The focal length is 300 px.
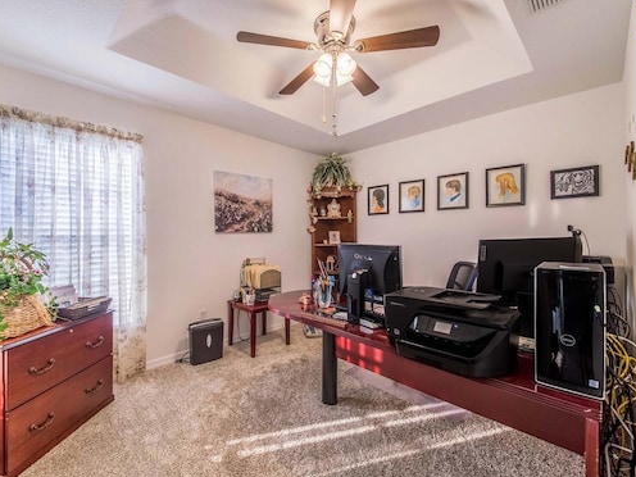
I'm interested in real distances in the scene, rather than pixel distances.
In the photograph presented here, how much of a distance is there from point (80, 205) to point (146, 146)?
81cm

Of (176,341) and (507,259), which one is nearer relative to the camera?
(507,259)

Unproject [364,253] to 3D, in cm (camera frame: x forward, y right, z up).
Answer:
(185, 28, -9)

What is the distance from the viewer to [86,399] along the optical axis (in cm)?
193

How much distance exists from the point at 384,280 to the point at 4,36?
2773 mm

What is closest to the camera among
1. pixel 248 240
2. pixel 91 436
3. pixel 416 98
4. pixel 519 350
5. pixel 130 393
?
pixel 519 350

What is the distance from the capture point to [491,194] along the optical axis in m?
3.08

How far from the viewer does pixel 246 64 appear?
258 centimetres

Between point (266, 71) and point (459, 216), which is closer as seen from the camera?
point (266, 71)

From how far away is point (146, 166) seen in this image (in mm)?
2751

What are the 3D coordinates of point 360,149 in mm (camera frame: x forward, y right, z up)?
(4171, 575, 1228)

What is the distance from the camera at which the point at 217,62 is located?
2392 millimetres

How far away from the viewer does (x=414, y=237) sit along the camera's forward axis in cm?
366

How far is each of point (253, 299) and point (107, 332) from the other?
1405 mm

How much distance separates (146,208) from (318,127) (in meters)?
1.99

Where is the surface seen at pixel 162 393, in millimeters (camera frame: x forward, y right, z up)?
(2322, -1263, -1247)

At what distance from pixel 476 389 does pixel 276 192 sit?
2981mm

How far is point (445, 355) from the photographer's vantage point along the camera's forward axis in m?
1.20

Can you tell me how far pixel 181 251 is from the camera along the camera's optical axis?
3.03 metres

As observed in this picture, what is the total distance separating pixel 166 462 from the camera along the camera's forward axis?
161cm

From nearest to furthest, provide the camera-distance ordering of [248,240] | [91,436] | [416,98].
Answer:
[91,436], [416,98], [248,240]

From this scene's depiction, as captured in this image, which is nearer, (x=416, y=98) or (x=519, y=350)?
(x=519, y=350)

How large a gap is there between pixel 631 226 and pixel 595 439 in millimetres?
1689
